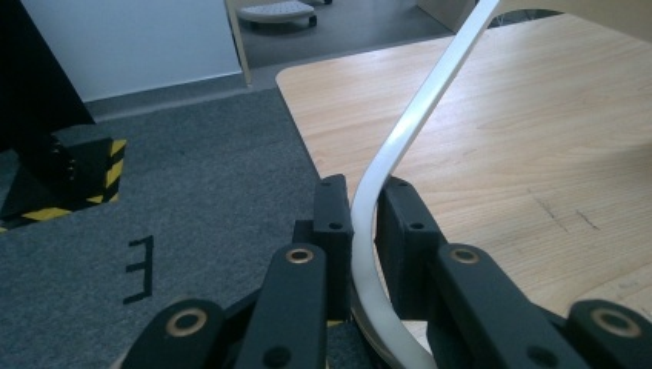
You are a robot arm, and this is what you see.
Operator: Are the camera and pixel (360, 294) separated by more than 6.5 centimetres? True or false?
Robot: true
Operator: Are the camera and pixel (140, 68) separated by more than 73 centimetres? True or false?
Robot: true
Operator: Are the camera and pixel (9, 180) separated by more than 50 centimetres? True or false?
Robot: true
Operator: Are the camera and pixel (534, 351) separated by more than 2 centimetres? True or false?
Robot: true
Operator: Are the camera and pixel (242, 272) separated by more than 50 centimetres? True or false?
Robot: true
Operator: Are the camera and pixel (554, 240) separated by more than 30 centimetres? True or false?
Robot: false
